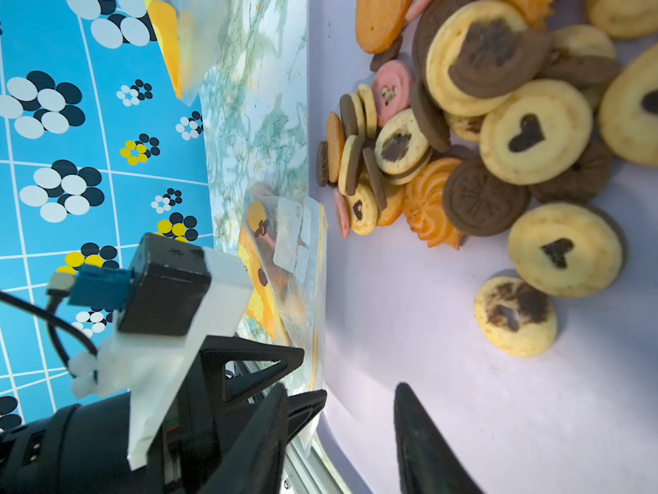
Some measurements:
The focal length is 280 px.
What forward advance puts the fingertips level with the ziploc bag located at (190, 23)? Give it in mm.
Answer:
358 mm or so.
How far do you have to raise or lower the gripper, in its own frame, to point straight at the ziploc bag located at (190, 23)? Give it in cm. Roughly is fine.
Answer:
Go 16 cm up.
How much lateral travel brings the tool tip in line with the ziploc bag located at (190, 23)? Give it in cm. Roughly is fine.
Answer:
Roughly 18 cm to the left.
